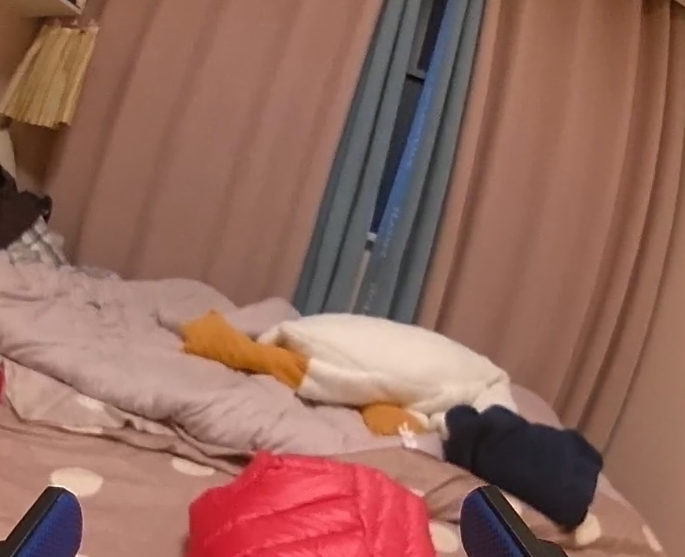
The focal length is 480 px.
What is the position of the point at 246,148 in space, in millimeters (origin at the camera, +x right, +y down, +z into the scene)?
(-297, -426, 1501)

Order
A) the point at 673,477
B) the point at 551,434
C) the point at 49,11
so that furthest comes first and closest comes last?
the point at 49,11
the point at 673,477
the point at 551,434

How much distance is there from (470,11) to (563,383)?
1297 mm

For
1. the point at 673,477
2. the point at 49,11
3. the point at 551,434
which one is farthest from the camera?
the point at 49,11

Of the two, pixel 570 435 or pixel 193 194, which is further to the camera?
pixel 193 194

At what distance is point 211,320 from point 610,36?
1710 millimetres

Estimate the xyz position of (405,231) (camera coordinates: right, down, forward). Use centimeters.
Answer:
(19.5, -14.7, 148.1)

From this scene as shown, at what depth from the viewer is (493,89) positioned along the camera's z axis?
147.5cm

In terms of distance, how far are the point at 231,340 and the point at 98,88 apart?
1152 mm

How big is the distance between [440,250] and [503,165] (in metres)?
0.355

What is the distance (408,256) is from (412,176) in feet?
0.818

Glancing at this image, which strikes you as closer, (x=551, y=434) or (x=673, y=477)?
(x=551, y=434)

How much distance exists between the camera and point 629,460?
4.470 ft

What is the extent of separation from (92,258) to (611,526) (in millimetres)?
1663

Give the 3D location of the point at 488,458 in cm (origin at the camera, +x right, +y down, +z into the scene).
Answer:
(25.6, 29.5, 75.8)

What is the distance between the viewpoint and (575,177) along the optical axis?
1.469 metres

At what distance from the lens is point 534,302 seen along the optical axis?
1.486 meters

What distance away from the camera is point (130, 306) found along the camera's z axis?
1.153m

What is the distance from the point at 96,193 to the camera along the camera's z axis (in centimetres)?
148.7

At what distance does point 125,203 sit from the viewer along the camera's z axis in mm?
1498

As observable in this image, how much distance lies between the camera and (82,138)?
1474 millimetres

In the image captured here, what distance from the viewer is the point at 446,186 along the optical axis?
1462mm

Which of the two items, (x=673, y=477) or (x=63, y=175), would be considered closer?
(x=673, y=477)
